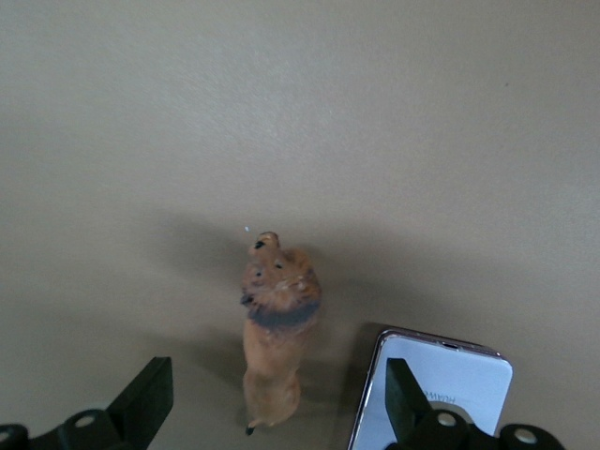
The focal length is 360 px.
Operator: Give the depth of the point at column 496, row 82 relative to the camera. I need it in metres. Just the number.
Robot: 0.192
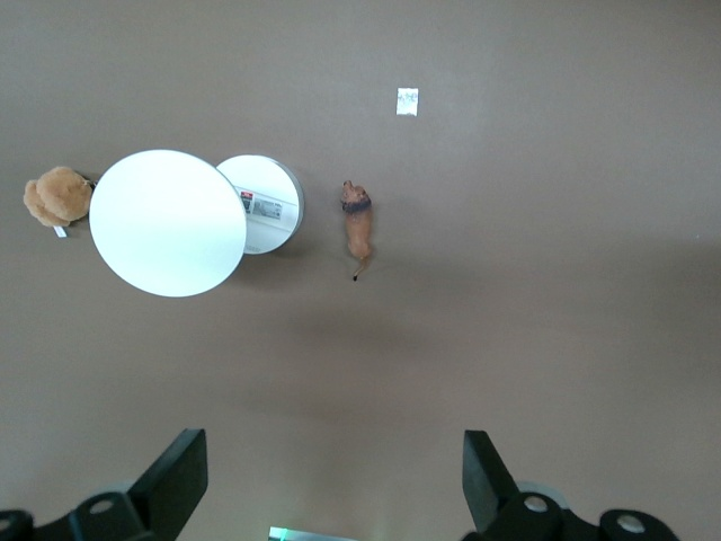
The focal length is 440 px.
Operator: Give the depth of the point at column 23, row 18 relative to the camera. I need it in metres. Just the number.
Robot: 0.506
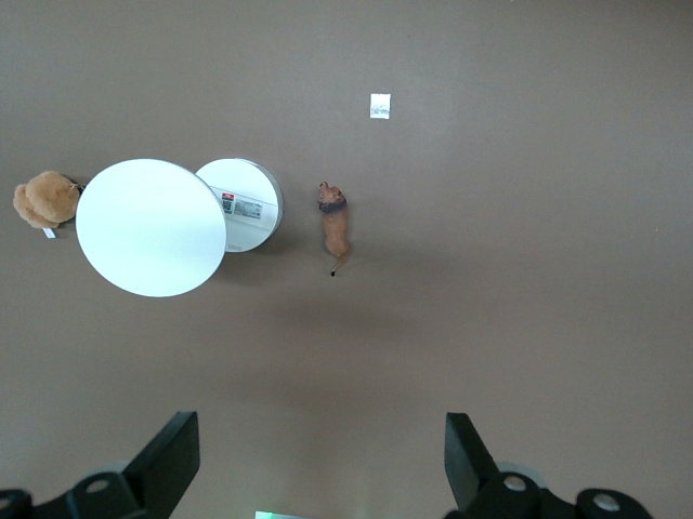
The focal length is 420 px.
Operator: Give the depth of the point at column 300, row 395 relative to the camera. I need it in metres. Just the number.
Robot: 0.622
